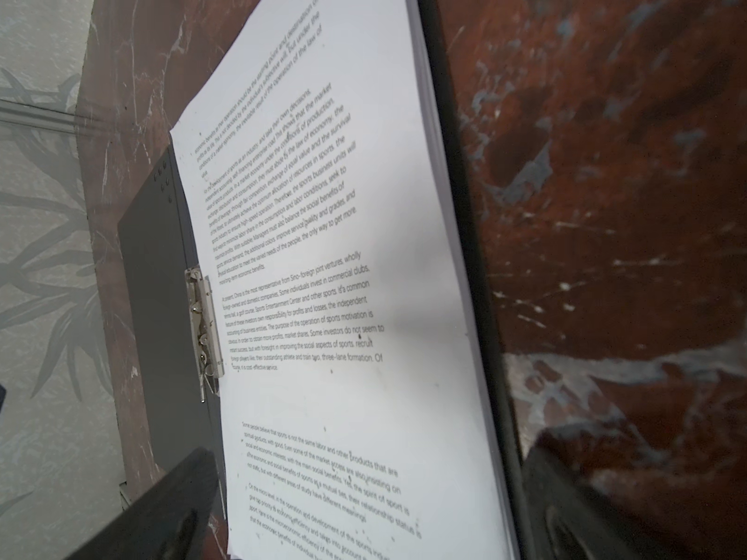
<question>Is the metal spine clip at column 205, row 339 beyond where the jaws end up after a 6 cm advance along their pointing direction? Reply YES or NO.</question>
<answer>YES.</answer>
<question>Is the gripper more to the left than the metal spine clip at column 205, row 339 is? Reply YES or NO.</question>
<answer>NO.</answer>
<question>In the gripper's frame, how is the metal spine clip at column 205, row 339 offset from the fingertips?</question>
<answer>12.2 cm to the left, then 6.0 cm down, then 13.9 cm forward.</answer>
